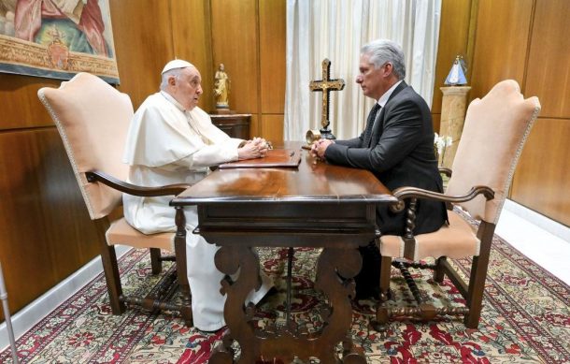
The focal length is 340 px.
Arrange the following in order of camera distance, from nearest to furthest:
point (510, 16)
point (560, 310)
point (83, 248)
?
1. point (560, 310)
2. point (83, 248)
3. point (510, 16)

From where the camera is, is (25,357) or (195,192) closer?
(195,192)

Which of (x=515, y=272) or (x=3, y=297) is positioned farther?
(x=515, y=272)

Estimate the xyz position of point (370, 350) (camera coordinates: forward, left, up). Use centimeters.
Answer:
(162, -40, -80)

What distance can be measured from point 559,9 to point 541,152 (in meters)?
1.32

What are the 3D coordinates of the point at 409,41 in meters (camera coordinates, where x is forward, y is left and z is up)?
(4.54, -1.66, 1.86)

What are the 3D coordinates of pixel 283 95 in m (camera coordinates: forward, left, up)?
(4.91, 0.02, 1.23)

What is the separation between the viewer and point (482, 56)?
4.40m

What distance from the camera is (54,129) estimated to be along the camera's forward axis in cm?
208

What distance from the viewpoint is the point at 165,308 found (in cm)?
185

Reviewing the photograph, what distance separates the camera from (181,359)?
1.57 m

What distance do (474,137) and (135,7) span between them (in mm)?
2860

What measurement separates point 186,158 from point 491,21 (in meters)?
4.36

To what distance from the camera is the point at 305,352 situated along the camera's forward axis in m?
1.37

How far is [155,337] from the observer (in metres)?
1.74

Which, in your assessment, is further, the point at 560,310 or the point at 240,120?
the point at 240,120

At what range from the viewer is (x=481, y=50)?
14.5ft

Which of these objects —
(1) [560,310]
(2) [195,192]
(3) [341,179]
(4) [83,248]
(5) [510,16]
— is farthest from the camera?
(5) [510,16]

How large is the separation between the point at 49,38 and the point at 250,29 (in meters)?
3.18

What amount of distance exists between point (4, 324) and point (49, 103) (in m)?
1.10

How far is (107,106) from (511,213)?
13.0 ft

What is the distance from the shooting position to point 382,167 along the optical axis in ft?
5.32

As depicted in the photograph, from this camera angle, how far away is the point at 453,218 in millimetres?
1892
